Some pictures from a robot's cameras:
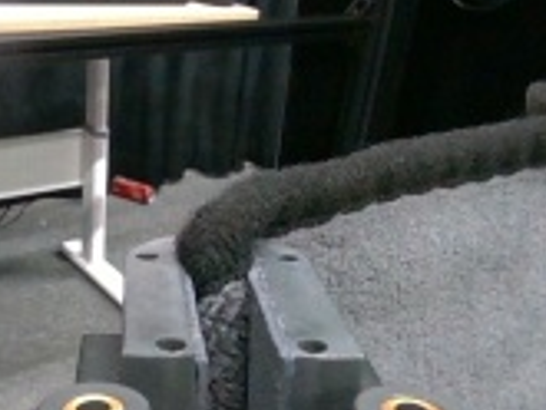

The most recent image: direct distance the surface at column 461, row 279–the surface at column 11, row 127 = 6.6 ft
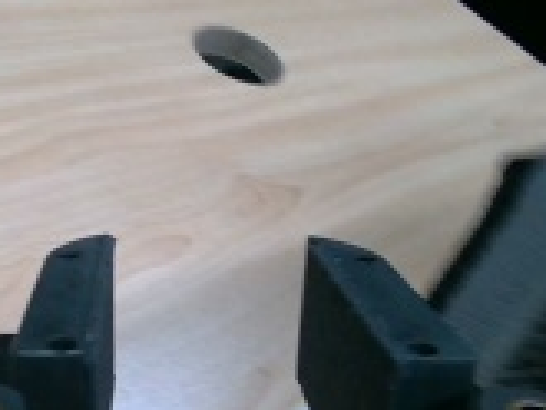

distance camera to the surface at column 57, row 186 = 0.8 ft
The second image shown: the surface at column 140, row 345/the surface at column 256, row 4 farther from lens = the surface at column 256, row 4
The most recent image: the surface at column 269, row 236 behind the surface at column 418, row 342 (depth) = 0.7 ft
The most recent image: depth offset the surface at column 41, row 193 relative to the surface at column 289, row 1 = -0.7 ft
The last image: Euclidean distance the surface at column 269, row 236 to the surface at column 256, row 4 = 0.6 ft
